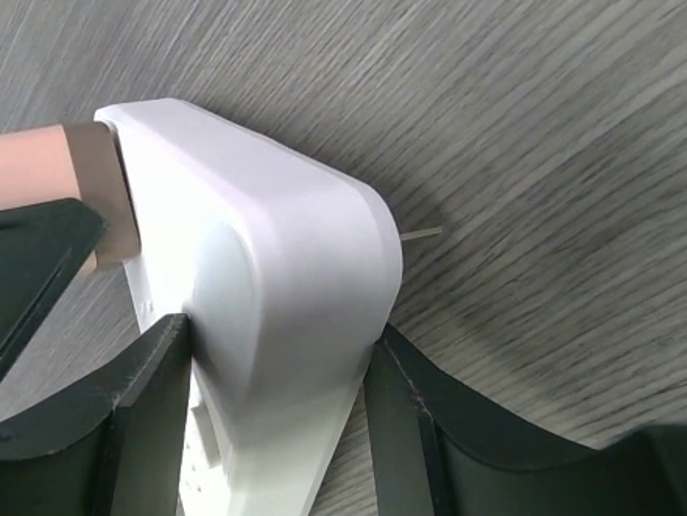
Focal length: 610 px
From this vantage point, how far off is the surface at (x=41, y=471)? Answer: 5.6 cm
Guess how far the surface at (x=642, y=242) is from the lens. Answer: 13.3 cm
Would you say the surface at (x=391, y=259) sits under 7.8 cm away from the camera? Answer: no
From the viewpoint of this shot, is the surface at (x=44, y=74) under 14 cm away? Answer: no
